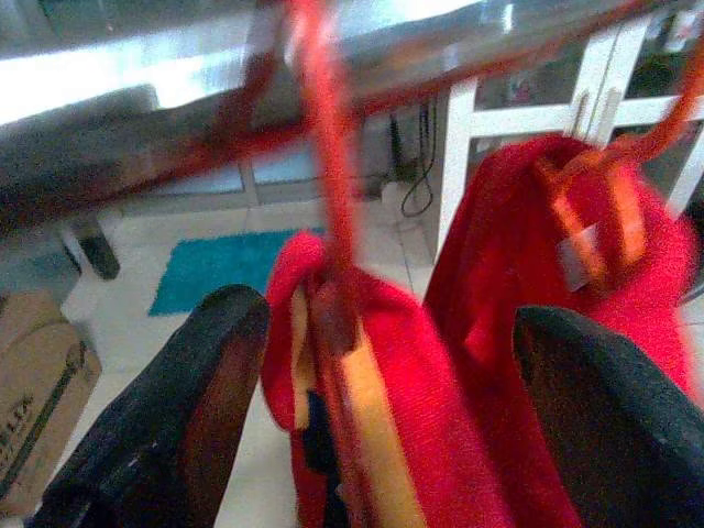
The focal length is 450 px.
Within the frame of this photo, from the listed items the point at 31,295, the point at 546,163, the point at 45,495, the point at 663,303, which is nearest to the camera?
the point at 45,495

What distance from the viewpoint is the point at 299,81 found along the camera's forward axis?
0.07 m

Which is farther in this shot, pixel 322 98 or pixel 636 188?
pixel 636 188

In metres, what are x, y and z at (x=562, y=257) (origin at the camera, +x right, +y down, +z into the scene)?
(0.084, -0.003, 0.181)

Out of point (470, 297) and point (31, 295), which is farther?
point (31, 295)

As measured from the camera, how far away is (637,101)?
958 mm

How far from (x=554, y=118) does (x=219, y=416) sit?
3.473ft

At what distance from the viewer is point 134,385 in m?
0.07

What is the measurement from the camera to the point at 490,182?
0.758 feet

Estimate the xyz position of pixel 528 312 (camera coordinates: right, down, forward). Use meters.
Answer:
(0.038, 0.011, 0.097)

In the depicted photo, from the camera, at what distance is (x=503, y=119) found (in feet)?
3.13

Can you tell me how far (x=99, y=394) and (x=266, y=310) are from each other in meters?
1.07

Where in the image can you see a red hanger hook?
(319, 132)

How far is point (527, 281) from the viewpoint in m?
0.20

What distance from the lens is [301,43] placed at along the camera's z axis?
2.70 inches

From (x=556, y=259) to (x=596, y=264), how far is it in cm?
2.3

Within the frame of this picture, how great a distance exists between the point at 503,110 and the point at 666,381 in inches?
38.38

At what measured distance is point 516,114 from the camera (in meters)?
0.95
